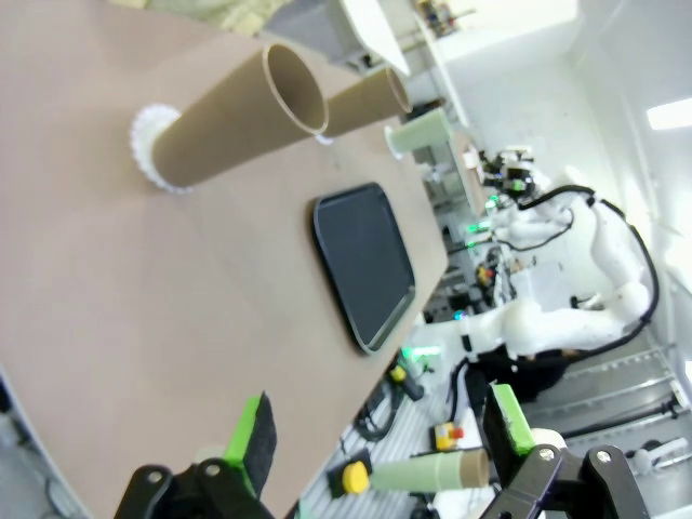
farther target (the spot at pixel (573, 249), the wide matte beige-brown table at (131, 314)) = the spot at pixel (573, 249)
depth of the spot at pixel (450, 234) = 274 centimetres
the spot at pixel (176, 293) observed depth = 34 centimetres
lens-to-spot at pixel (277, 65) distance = 32 centimetres
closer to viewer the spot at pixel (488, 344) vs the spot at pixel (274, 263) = the spot at pixel (274, 263)
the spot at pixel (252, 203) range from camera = 47 centimetres
